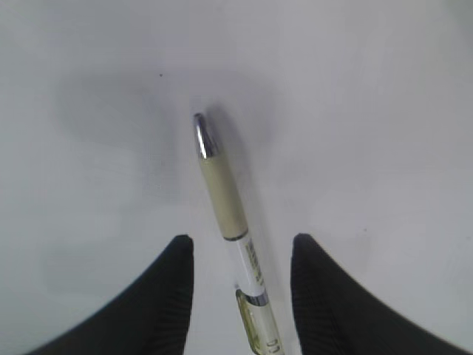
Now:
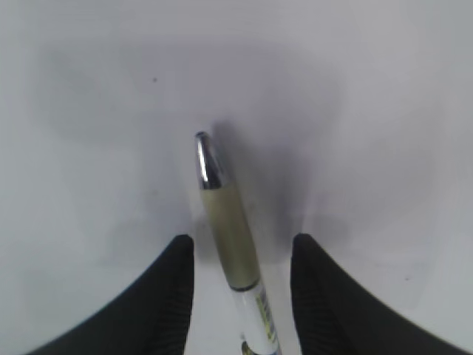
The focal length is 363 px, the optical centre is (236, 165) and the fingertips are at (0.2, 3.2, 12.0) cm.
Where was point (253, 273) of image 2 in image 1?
[242, 225]
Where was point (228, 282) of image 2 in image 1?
[221, 232]
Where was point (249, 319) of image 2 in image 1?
[240, 264]
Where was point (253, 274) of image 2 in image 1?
[242, 226]
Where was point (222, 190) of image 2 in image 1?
[216, 158]
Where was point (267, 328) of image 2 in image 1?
[256, 272]
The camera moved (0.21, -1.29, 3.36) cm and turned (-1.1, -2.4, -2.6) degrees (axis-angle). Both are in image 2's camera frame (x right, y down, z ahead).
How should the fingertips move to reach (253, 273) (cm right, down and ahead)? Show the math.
In image 1: (242, 225)
Lens distortion: small
Without the rotation = (242, 225) rotated by (1.1, 2.4, 2.6) degrees = (255, 218)
Disparity in y = 218 - 273 = -55 px
Pixels from centre = 218 - 165 = 53 px
Depth = (focal length * move down - pixels from centre * move ahead) / disparity = (363 * (-1.29) - 53 * 3.36) / (-55) = (-468.27 - 178.08) / (-55) = -646.35 / (-55) = 11.8 cm
Right of the camera = (x - centre x) * depth / focal length = (253 - 236) * 11.8 / 363 = 0.6 cm
Down from the camera = (y - centre y) * depth / focal length = (273 - 165) * 11.8 / 363 = 3.5 cm
Offset = (right, down, depth) - fingertips = (0.6, 3.5, 11.8) - (0.2, 3.2, 12.0) = (0.4, 0.3, -0.2) cm
Between the fingers? yes
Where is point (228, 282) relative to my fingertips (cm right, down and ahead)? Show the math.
In image 1: (221, 232)
Lens distortion: small
Without the rotation = (221, 232) rotated by (1.1, 2.4, 2.6) degrees = (233, 224)
Disparity in y = 224 - 282 = -58 px
Pixels from centre = 224 - 165 = 59 px
Depth = (focal length * move down - pixels from centre * move ahead) / disparity = (363 * (-1.29) - 59 * 3.36) / (-58) = (-468.27 - 198.24) / (-58) = -666.51 / (-58) = 11.5 cm
Right of the camera = (x - centre x) * depth / focal length = (228 - 236) * 11.5 / 363 = -0.3 cm
Down from the camera = (y - centre y) * depth / focal length = (282 - 165) * 11.5 / 363 = 3.7 cm
Offset = (right, down, depth) - fingertips = (-0.3, 3.7, 11.5) - (0.2, 3.2, 12.0) = (-0.5, 0.5, -0.5) cm
Between the fingers? yes
